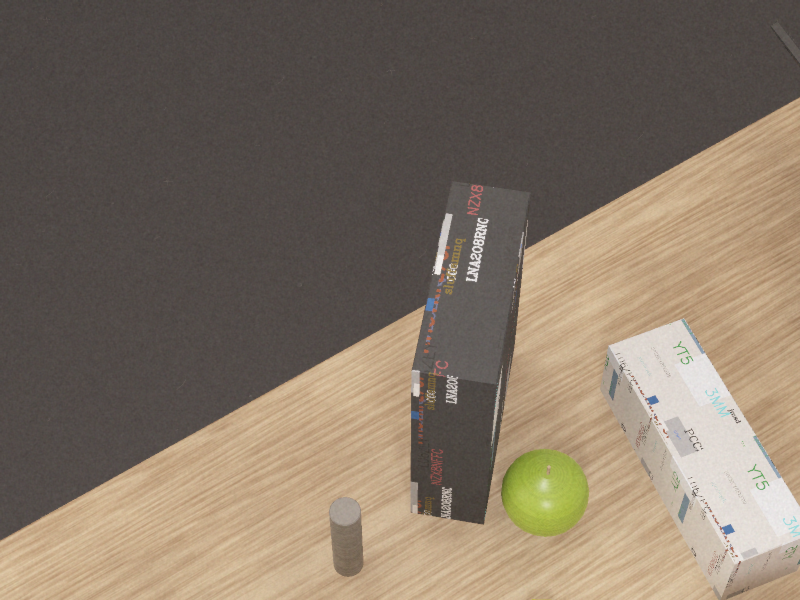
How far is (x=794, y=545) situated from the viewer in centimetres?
116.7

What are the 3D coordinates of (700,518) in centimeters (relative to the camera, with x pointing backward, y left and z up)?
(-118.4, -22.2, -16.2)

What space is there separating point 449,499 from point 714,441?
205 mm

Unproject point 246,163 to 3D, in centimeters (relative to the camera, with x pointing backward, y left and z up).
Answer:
(-233.7, 22.4, 20.0)

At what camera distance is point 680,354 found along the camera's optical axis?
4.093 feet

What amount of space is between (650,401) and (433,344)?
224 mm

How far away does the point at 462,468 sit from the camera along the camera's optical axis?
1.171 m

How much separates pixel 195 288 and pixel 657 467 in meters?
1.097

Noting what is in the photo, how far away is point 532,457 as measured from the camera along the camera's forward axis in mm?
1209

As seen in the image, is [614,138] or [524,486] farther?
[614,138]

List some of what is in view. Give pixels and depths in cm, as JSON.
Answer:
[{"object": "box", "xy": [703, 459], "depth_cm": 119.5}]

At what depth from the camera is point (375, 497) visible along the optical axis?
1.254m

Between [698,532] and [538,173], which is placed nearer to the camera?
[698,532]

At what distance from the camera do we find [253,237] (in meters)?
2.261

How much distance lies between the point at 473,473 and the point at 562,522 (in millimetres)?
81

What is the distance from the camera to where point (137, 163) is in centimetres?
233.7

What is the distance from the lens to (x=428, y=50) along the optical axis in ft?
8.078

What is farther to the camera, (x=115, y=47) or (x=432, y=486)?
(x=115, y=47)
